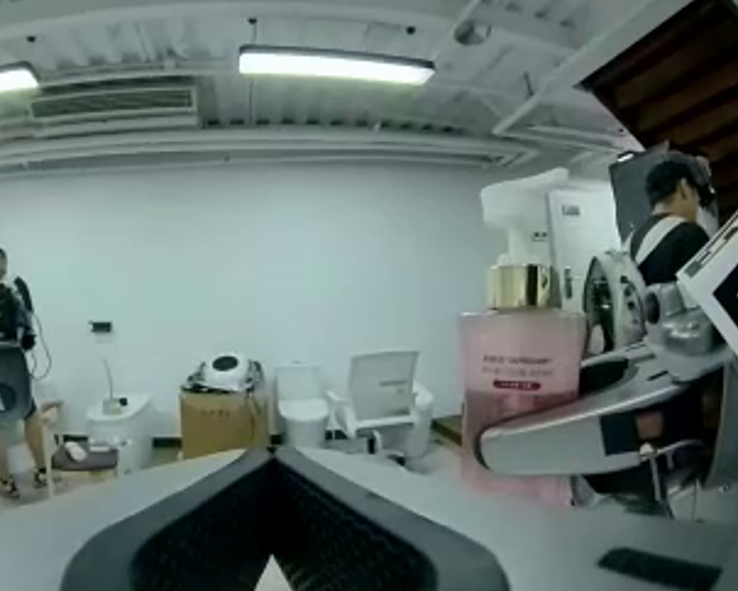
Which is nearer in depth, point (279, 106) or point (142, 37)? -> Point (142, 37).
Compute the depth of point (130, 203) in camera coordinates. Roughly is fine. -> 263 cm.
What's the distance from my viewpoint to point (362, 130)? Roughly is fine. -> 293 cm.
Checking: how far is point (142, 37) from point (279, 106)? Roughly is fine. -> 132 cm.
Which is the more distant of point (103, 67) and point (306, 137)? -> Point (306, 137).
Need depth of point (555, 120) from the camera. Roughly is fine. -> 335 cm.
